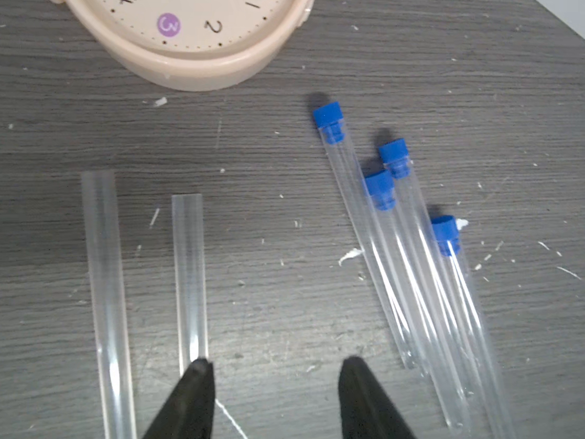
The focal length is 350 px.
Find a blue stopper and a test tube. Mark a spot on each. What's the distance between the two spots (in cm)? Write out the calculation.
Blue stopper: pixel (392, 151), depth: about 20.0 cm
Test tube: pixel (329, 118), depth: about 19.3 cm
Offset in the image plane: about 4.0 cm
Depth offset = 20.0 - 19.3 = 0.7 cm
Total distance = sqrt(offset in the image plane^2 + depth offset^2) = sqrt(4.0^2 + 0.7^2) = 4.1 cm
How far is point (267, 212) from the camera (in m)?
0.20
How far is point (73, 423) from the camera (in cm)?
17.6
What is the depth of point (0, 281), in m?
0.17
